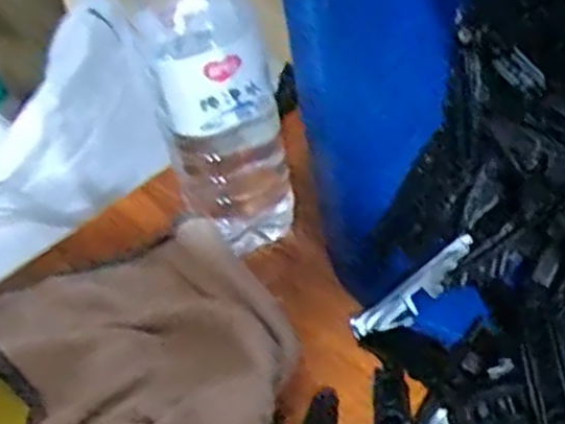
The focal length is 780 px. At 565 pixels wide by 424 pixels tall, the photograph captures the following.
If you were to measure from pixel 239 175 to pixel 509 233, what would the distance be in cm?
15.9

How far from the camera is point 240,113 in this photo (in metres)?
0.433

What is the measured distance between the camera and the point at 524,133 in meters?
0.426

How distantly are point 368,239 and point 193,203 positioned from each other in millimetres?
105

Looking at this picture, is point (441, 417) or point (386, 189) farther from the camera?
point (386, 189)

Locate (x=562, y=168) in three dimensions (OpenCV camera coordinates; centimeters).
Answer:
(15.3, -2.4, 40.9)

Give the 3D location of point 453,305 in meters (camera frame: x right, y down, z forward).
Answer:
(0.094, 0.052, 0.420)

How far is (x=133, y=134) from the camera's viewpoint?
751 mm

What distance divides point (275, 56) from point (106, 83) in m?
0.359

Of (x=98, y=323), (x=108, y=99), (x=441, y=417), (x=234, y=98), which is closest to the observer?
(x=441, y=417)

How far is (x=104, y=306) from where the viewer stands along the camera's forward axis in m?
0.481

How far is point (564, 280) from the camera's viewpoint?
39.0 centimetres

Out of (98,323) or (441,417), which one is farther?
(98,323)

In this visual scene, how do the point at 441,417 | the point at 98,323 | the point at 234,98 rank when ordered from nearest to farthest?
the point at 441,417 < the point at 234,98 < the point at 98,323

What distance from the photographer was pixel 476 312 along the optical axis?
0.417 metres

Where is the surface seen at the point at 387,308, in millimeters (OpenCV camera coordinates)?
(58, 53, 423)

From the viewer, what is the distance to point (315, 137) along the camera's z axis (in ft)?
1.307

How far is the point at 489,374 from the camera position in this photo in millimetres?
362

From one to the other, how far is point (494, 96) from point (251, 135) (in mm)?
141

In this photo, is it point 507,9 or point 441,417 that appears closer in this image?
point 441,417

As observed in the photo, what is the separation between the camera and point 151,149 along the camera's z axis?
768 millimetres

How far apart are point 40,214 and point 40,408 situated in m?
0.342
